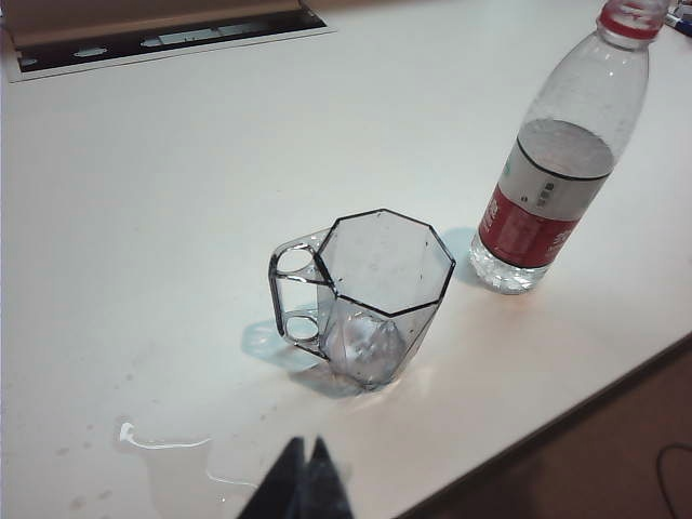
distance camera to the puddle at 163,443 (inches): 12.0
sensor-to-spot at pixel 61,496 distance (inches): 11.0
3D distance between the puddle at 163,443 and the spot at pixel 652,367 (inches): 14.2
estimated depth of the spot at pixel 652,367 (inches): 15.1
